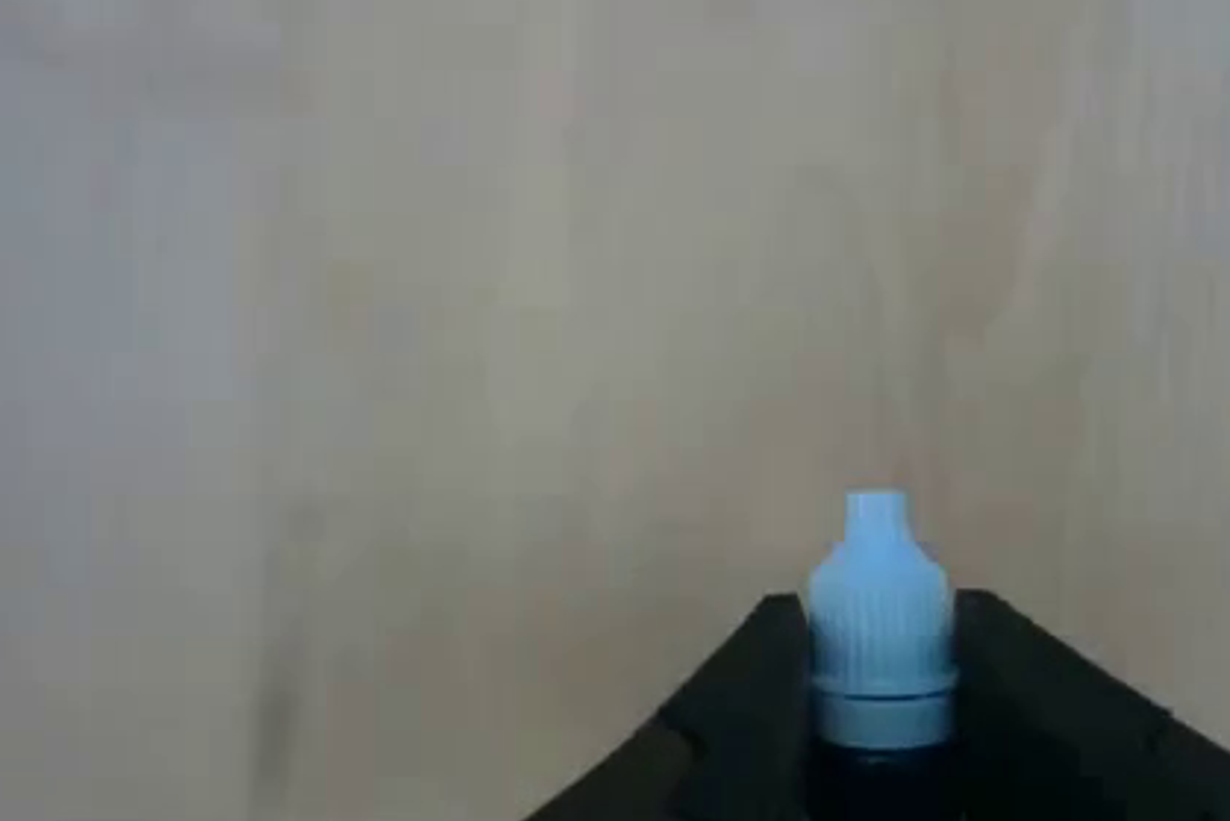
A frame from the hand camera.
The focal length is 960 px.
Operator: I'm wondering whether the white dropper cap at column 878, row 581 is less wide than 1 inch. Write 1 for yes and 0 for no.
Robot: 1
Operator: The white dropper cap at column 878, row 581 length, in inches? Just the number.
Robot: 1.0
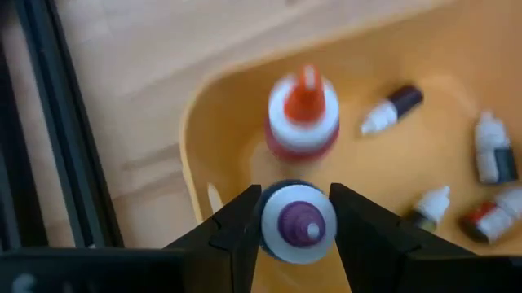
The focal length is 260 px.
Operator: I'm wondering whether the purple cap is less wide than 1 inch. Write 1 for yes and 0 for no.
Robot: 1
